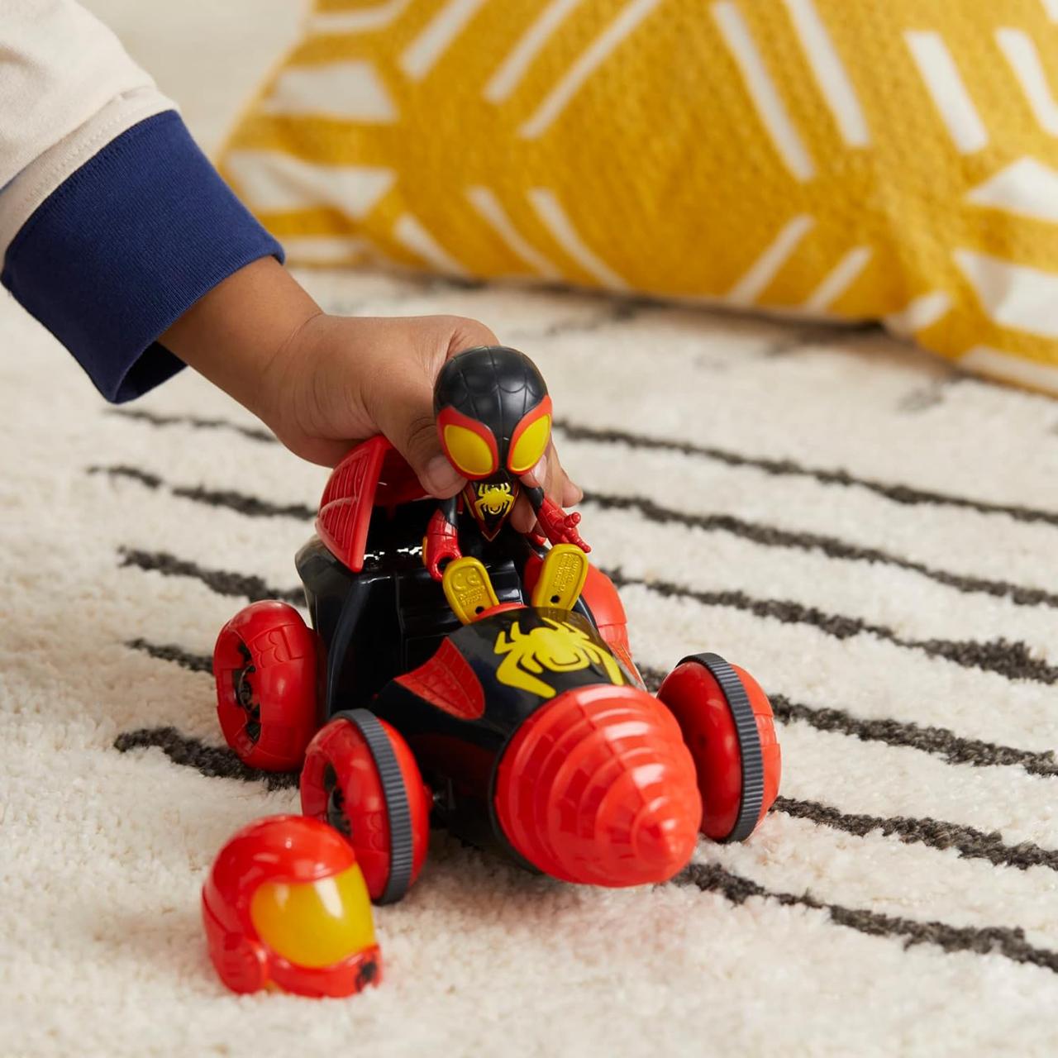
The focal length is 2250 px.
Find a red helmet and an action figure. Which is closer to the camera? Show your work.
Red helmet: pixel (289, 911), depth ≈ 56.8 cm
Action figure: pixel (493, 454), depth ≈ 62.7 cm
Compare the depths: 56.8 < 62.7
Closer to the camera: red helmet
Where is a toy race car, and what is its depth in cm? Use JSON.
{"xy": [484, 688], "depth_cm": 60.7}
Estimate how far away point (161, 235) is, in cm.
73.5
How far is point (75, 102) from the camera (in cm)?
72.8
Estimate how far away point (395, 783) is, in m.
0.598
